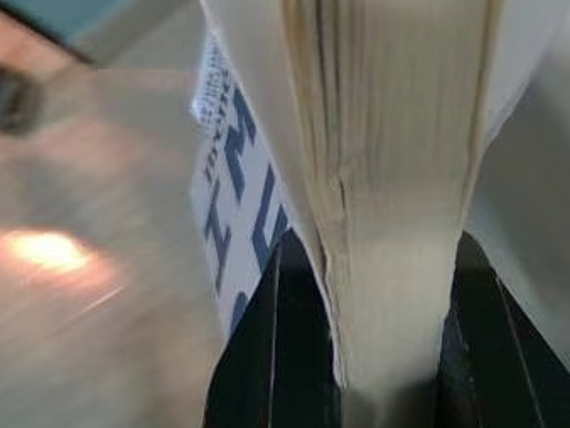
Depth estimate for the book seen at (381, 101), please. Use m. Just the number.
0.066
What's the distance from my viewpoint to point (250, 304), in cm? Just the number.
7.6
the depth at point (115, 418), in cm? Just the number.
92.5
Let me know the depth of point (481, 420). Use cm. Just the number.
6.6
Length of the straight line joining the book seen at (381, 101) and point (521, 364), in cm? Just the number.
3.0
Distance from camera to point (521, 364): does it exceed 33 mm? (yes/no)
yes
